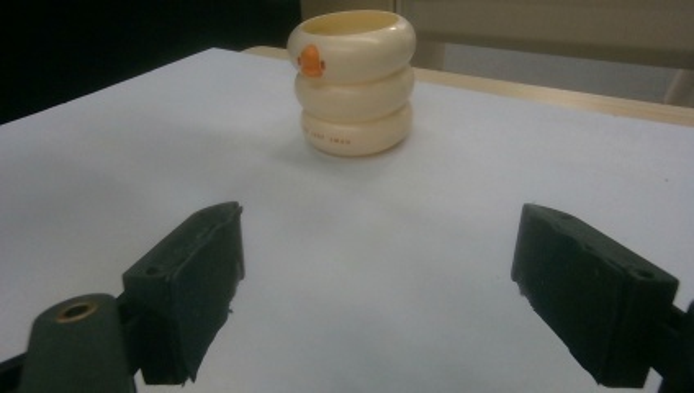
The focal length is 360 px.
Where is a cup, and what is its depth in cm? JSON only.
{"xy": [351, 48], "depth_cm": 24.9}
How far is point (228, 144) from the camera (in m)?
0.35
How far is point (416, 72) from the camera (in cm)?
51.7
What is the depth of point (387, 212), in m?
0.26
